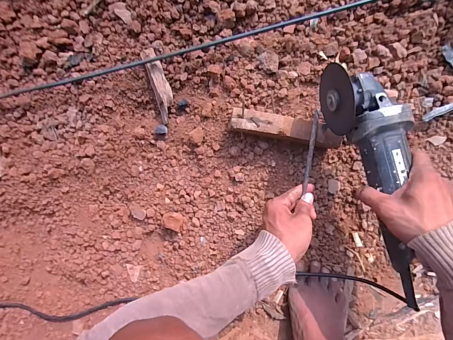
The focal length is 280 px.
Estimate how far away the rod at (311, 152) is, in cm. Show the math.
Edges: (317, 109), (303, 194)
Real size ~ 13.8 cm
Apparent size = sqrt((317 - 303)**2 + (194 - 109)**2) = 86 px
Distance from the camera = focal length * real size / apparent size = 280 * 13.8 / 86 = 44.9 cm
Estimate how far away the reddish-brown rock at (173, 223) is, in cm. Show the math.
Edges: (162, 222), (183, 222)
Real size ~ 4.0 cm
Apparent size = 183 - 162 = 21 px
Distance from the camera = focal length * real size / apparent size = 280 * 4.0 / 21 = 53.3 cm
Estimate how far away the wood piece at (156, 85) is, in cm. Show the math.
Edges: (144, 49), (167, 123)
Real size ~ 14.3 cm
Apparent size = sqrt((167 - 144)**2 + (123 - 49)**2) = 77 px
Distance from the camera = focal length * real size / apparent size = 280 * 14.3 / 77 = 52.0 cm
